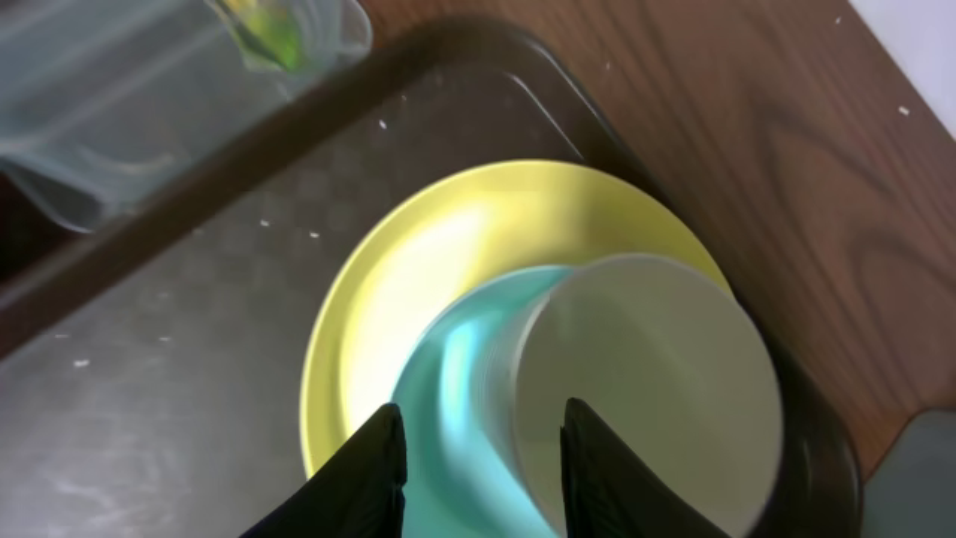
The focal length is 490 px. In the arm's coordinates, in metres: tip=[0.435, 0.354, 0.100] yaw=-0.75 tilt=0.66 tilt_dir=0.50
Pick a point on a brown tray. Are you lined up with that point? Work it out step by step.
Brown tray: pixel (463, 99)
Where the gripper would land, going straight down: (416, 404)
Offset right in the picture ≈ 0.018 m
Offset up in the picture ≈ 0.130 m
Picture right, in the arm's axes = (cos(yaw), sin(yaw)) = (cos(-0.75), sin(-0.75)) = (0.732, -0.682)
Picture up, in the arm's axes = (-sin(yaw), cos(yaw)) = (0.682, 0.732)
Move = offset right × picture right + offset up × picture up = 0.018 × (0.732, -0.682) + 0.130 × (0.682, 0.732) = (0.102, 0.083) m
Goal = tip + move = (0.435, 0.354) + (0.102, 0.083) = (0.537, 0.437) m
Distance to move = √(0.102² + 0.083²) = 0.132 m
Lined up (within 0.02 m)? 0.132 ≥ 0.02, so no
